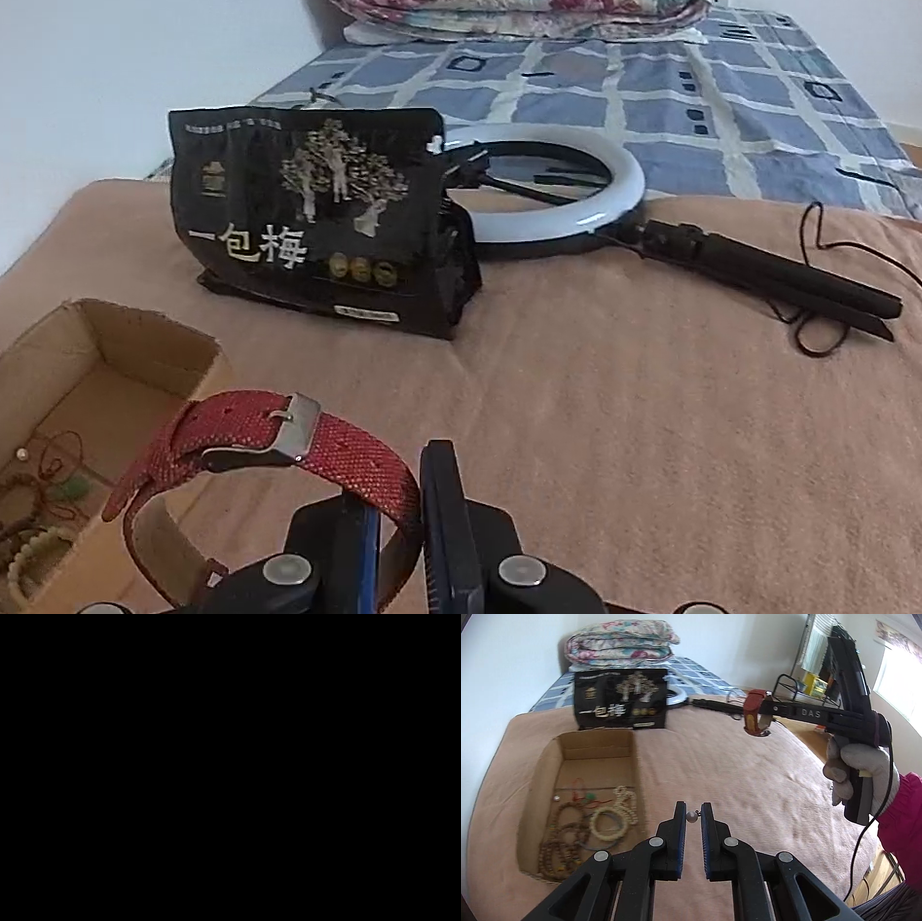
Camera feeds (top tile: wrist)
Give your best guess for how wide the black snack bag located at (320,219) is. Round it.

Roughly 14 cm.

What's the spatial distance between the black snack bag located at (320,219) and the red woven watch strap located at (261,437)? Round it.

About 32 cm apart.

Of the two, the black snack bag located at (320,219) and the red woven watch strap located at (261,437), which is closest to the camera?

It looks like the red woven watch strap is nearer.

